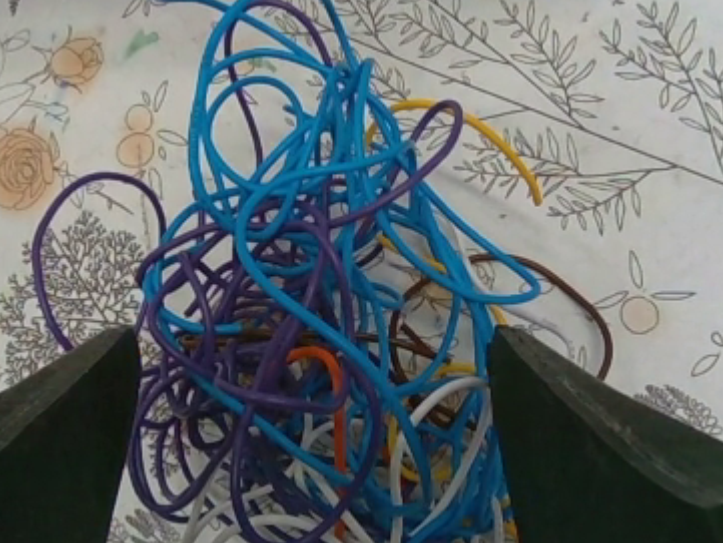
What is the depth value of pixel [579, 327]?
~20.2 centimetres
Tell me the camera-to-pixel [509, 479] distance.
~13.9 centimetres
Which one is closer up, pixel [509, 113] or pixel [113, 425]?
pixel [113, 425]
